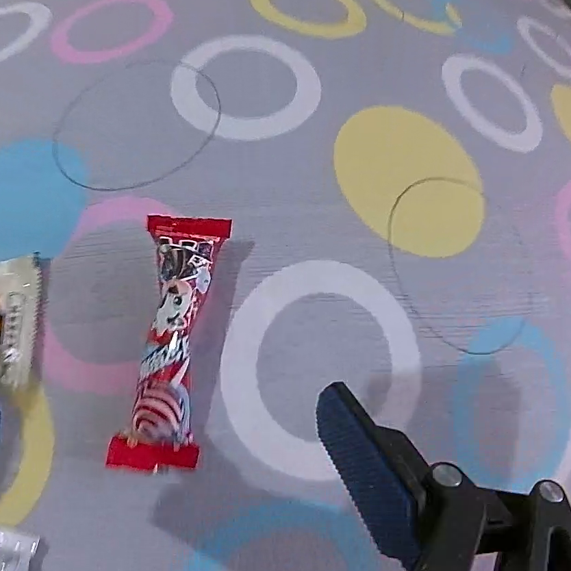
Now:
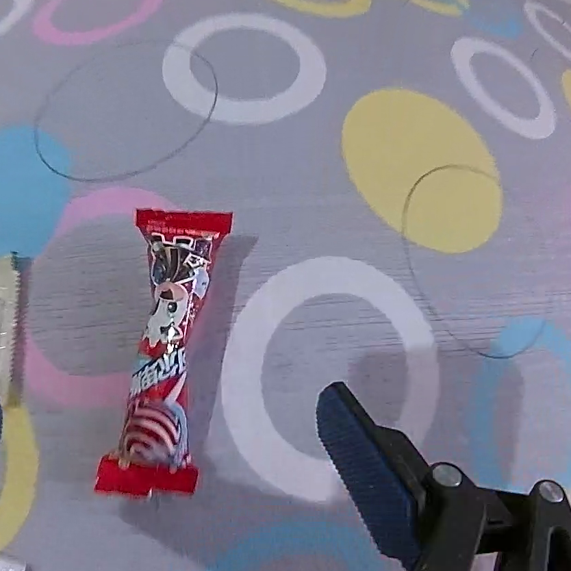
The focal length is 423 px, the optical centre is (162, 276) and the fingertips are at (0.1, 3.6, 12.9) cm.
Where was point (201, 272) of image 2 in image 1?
[203, 271]
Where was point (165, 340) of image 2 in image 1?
[171, 329]
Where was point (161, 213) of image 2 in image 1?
[169, 219]
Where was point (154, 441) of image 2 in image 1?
[160, 419]
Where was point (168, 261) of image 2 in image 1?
[174, 261]
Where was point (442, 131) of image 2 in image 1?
[429, 146]
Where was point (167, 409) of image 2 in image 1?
[172, 390]
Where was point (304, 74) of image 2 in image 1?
[300, 94]
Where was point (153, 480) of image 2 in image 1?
[158, 457]
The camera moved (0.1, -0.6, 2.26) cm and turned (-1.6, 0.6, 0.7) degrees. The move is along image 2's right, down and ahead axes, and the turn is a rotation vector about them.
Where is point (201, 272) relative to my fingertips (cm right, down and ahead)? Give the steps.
Match in image 1: (203, 271)
Lens distortion: small
Corrected for the turn = (203, 271) rotated by (1.6, -0.6, -0.7) degrees = (198, 259)
Parallax in y = 259 - 272 = -13 px
Pixels from centre = 259 - 276 = -17 px
Depth = (focal length * move down - pixels from centre * move ahead) / parallax = (423 * (-0.6) - (-17) * 2.26) / (-13) = (-253.8 - (-38.42)) / (-13) = -215.38 / (-13) = 16.6 cm
Right of the camera = (x - centre x) * depth / focal length = (201 - 162) * 16.6 / 423 = 1.5 cm
Down from the camera = (y - centre y) * depth / focal length = (272 - 276) * 16.6 / 423 = -0.2 cm
From the fingertips = (right, down, depth) - fingertips = (1.5, -0.2, 16.6) - (0.1, 3.6, 12.9) = (1.4, -3.8, 3.7) cm
Between the fingers? no
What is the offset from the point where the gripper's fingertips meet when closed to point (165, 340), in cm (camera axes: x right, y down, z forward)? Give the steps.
Match in image 1: (171, 329)
Lens distortion: small
Corrected for the turn = (171, 329) rotated by (1.6, -0.6, -0.7) degrees = (167, 317)
Parallax in y = 317 - 340 = -23 px
Pixels from centre = 317 - 276 = 41 px
Depth = (focal length * move down - pixels from centre * move ahead) / parallax = (423 * (-0.6) - 41 * 2.26) / (-23) = (-253.8 - 92.66) / (-23) = -346.46 / (-23) = 15.1 cm
Right of the camera = (x - centre x) * depth / focal length = (165 - 162) * 15.1 / 423 = 0.1 cm
Down from the camera = (y - centre y) * depth / focal length = (340 - 276) * 15.1 / 423 = 2.3 cm
From the fingertips = (right, down, depth) - fingertips = (0.1, 2.3, 15.1) - (0.1, 3.6, 12.9) = (0.0, -1.3, 2.2) cm
Between the fingers? no
